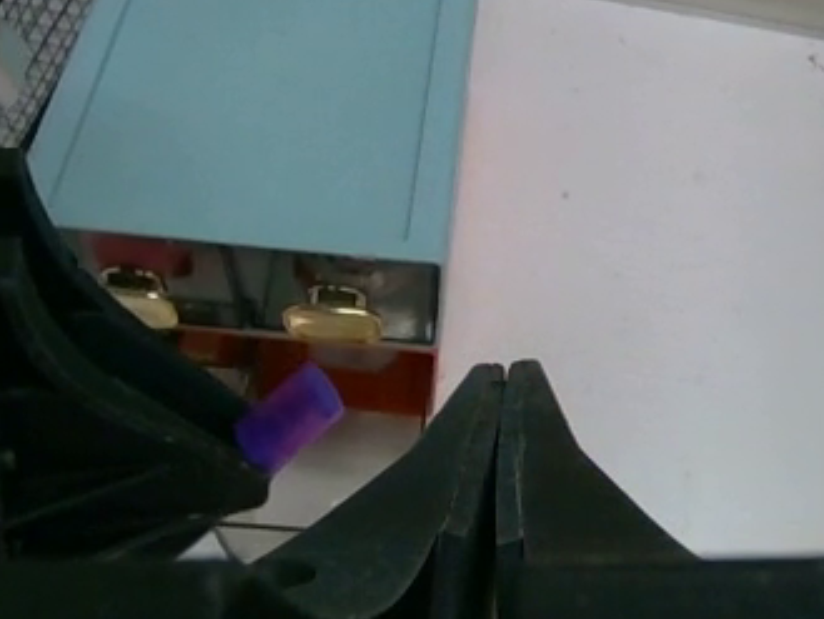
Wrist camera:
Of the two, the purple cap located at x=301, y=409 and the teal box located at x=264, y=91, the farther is the teal box.
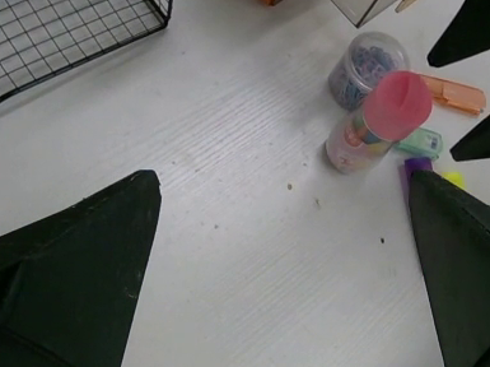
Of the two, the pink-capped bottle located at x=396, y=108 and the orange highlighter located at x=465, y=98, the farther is the orange highlighter.
